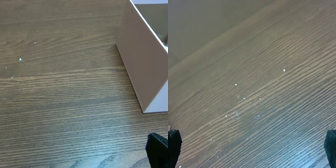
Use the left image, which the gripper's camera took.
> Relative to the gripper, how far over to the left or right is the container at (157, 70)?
Right: 11.2 centimeters.
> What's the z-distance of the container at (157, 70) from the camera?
20.0 centimeters.
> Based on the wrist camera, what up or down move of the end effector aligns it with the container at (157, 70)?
Up: 0.1 centimeters.
